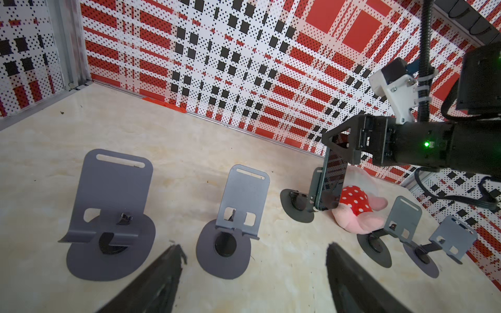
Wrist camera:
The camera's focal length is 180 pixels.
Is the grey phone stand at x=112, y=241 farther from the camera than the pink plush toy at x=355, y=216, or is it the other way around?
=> pink plush toy
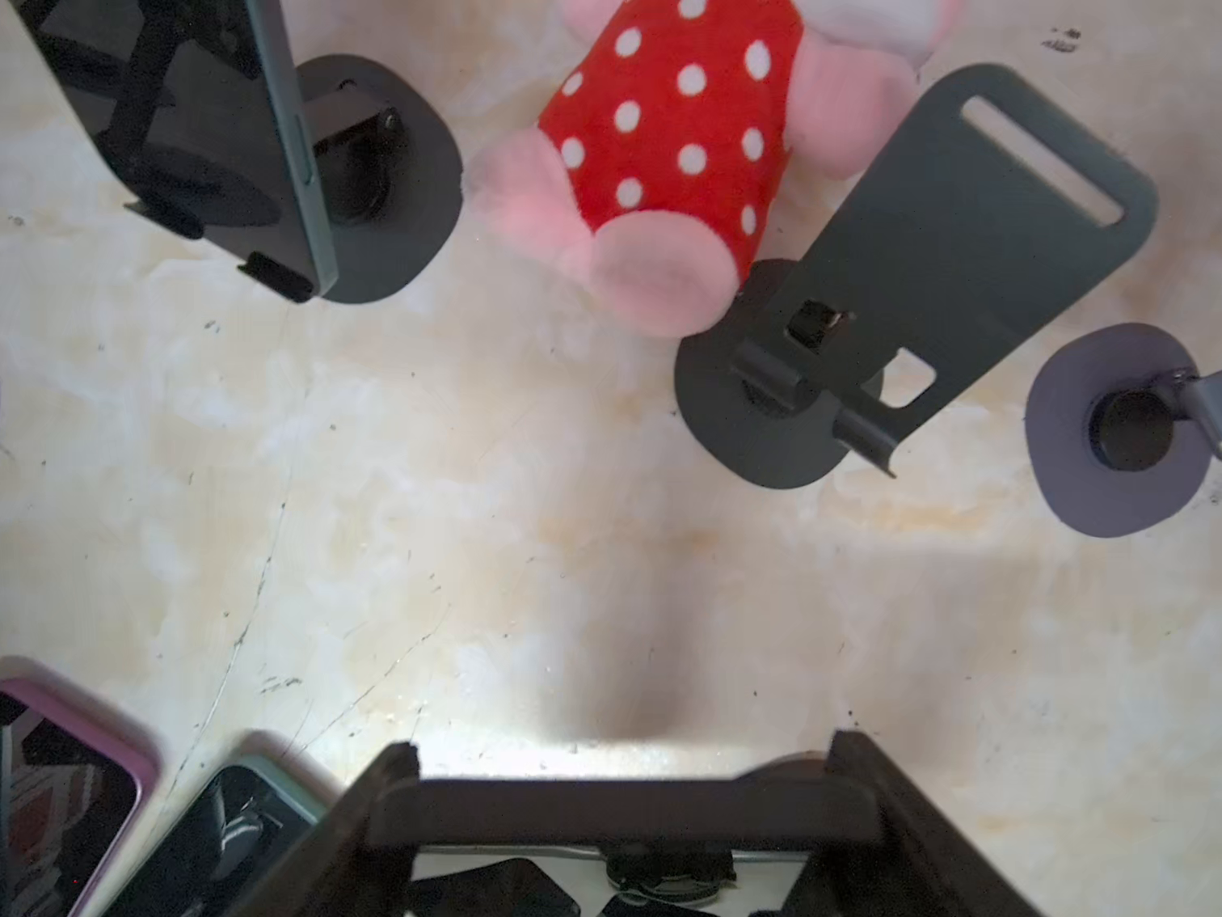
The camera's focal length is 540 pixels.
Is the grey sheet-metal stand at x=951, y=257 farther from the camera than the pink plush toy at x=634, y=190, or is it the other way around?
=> pink plush toy
